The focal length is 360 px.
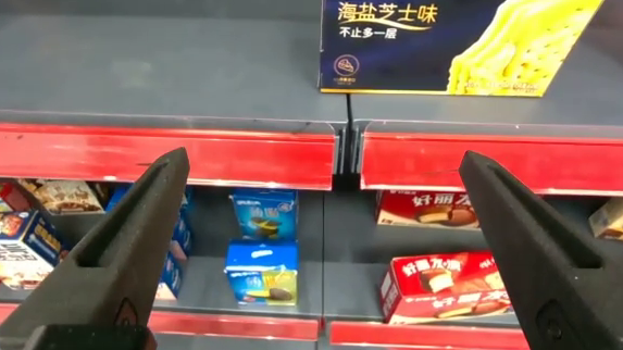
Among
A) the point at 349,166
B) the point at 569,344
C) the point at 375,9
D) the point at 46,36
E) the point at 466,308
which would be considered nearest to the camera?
the point at 569,344

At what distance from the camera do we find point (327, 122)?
0.24 metres

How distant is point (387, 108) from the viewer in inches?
9.86

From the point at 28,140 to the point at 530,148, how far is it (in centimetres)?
34.5

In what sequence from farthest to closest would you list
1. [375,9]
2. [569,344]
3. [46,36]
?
[46,36] → [375,9] → [569,344]

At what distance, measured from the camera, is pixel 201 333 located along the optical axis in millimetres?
561

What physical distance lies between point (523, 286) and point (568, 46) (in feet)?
0.68

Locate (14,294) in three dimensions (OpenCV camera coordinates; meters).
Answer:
(-0.471, 0.189, 0.550)

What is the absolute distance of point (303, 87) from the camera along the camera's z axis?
0.27 meters

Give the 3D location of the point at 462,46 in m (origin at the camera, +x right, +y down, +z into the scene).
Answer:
(0.098, -0.084, 0.231)

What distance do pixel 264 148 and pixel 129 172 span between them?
3.98 inches

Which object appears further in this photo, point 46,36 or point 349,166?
point 46,36

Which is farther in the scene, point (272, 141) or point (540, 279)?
point (272, 141)

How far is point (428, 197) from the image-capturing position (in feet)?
1.93

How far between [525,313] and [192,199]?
0.64m

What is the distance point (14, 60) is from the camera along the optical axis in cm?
28.4

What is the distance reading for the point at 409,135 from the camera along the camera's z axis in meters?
0.24

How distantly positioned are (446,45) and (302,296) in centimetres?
45.0

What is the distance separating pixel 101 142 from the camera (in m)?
0.24

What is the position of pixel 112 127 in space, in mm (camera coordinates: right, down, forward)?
(-138, -33, 242)

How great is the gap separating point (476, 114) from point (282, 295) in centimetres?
38.8

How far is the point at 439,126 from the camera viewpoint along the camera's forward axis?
243mm

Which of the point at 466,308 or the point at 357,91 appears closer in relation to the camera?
the point at 357,91
